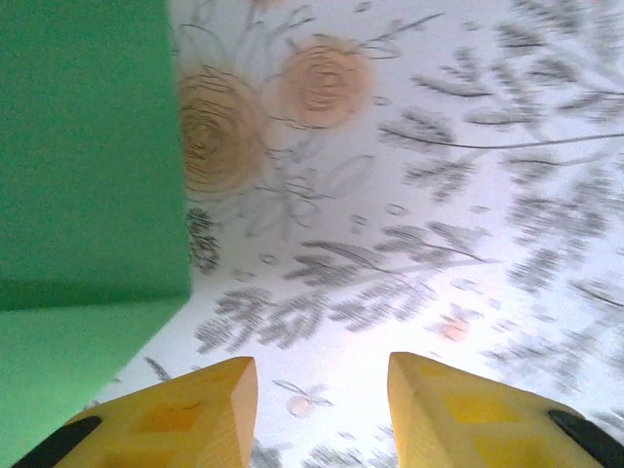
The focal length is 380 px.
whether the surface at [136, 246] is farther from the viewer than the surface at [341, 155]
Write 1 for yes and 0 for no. 0
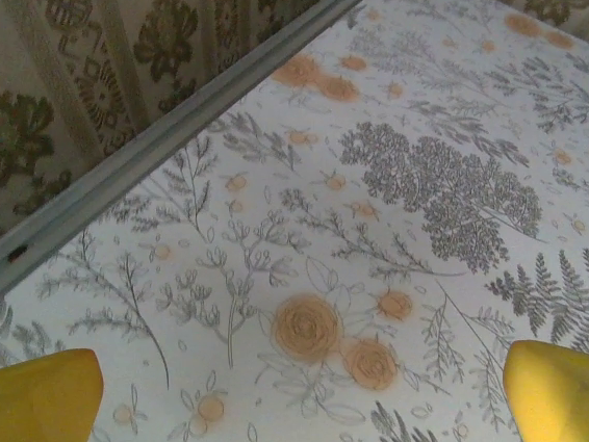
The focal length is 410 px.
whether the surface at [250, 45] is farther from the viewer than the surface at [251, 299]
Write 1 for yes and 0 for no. 1
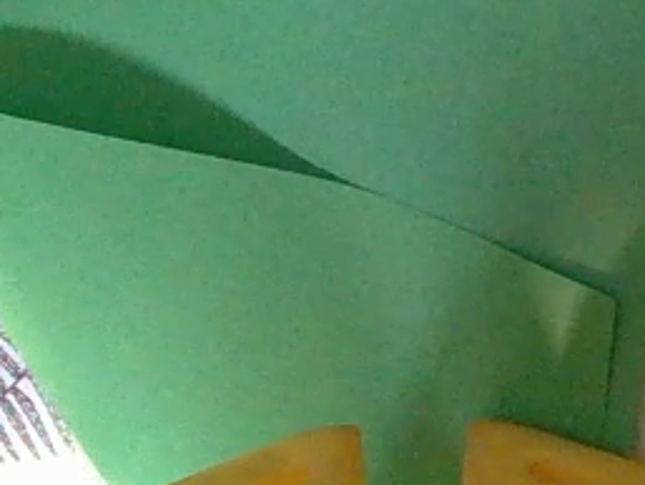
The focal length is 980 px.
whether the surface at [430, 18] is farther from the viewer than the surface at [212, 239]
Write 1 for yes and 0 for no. 0
